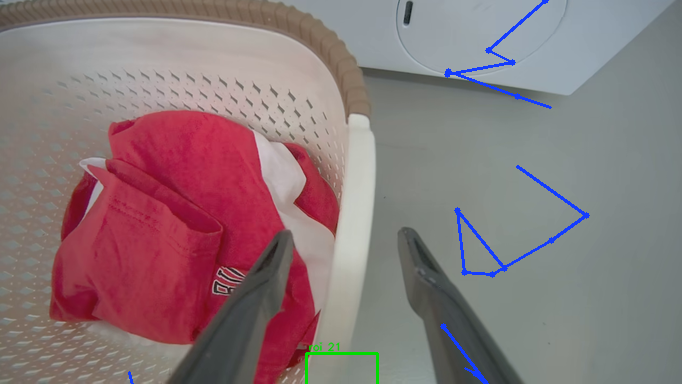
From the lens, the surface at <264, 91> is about 0.17 m away.
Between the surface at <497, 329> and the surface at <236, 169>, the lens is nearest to the surface at <236, 169>.
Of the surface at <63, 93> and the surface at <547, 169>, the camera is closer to the surface at <63, 93>.
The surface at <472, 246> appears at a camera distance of 0.26 m.
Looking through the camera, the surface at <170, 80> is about 0.18 m away.
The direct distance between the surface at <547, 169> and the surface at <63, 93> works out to 0.43 m.
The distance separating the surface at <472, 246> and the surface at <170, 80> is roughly 0.29 m.
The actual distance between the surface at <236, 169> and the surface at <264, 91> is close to 0.05 m.
